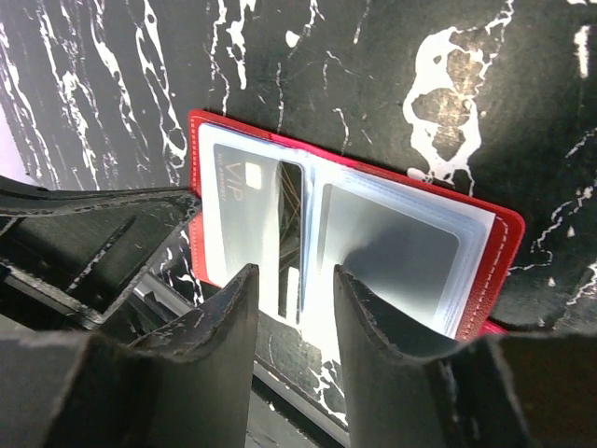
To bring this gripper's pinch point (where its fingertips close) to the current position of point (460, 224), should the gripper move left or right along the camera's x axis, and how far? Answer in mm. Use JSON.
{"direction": "right", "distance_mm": 51}

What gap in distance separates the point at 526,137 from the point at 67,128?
1.184 ft

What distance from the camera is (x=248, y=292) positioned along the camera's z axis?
113mm

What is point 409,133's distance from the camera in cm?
12.0

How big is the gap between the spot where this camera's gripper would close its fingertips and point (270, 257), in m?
0.035

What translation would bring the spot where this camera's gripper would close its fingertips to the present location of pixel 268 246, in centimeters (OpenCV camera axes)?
(-1.5, -1.0, 3.0)

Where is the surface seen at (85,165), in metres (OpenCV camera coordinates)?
(-0.199, -0.057, 0.332)

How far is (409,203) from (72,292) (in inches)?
6.58

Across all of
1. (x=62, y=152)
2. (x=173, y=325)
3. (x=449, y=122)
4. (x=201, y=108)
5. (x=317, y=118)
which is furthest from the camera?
(x=62, y=152)

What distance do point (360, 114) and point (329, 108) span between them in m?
0.013

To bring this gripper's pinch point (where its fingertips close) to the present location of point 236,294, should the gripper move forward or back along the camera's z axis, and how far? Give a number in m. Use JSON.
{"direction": "back", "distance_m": 0.041}

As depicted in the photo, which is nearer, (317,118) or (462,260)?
(462,260)

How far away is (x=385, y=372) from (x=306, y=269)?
0.107 meters

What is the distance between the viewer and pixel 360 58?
0.397ft

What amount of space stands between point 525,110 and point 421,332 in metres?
0.066

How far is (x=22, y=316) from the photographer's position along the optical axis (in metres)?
0.169

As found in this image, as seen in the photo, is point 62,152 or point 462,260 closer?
point 462,260

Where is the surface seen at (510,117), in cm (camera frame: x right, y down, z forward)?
(5.7, -3.0, 9.9)

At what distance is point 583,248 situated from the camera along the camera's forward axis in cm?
10.0

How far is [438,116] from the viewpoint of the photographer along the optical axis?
11.2cm

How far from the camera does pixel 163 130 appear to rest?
0.220 m

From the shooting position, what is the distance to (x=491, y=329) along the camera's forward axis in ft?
0.410

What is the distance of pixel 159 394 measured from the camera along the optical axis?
5.1 cm

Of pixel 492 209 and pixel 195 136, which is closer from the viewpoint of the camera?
pixel 492 209

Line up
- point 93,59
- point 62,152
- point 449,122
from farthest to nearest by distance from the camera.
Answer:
1. point 62,152
2. point 93,59
3. point 449,122

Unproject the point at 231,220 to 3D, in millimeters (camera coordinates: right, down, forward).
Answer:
(-37, -4, 190)

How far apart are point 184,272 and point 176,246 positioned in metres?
0.021
